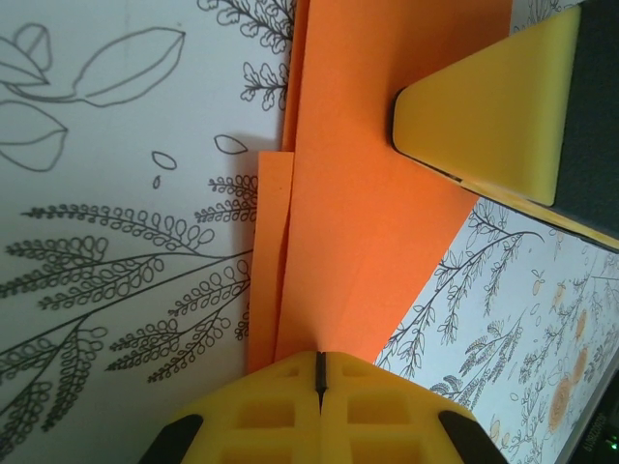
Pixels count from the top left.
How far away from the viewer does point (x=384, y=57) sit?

Its depth is about 9.1 centimetres.

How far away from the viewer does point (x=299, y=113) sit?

Its depth is about 8.0 centimetres.

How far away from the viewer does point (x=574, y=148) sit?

Its depth is about 6.8 centimetres.

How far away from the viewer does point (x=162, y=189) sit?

Its depth is about 6.6 centimetres.

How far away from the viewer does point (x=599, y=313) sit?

Its depth is about 29.2 centimetres.

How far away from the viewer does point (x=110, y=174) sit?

Its depth is about 6.0 centimetres.

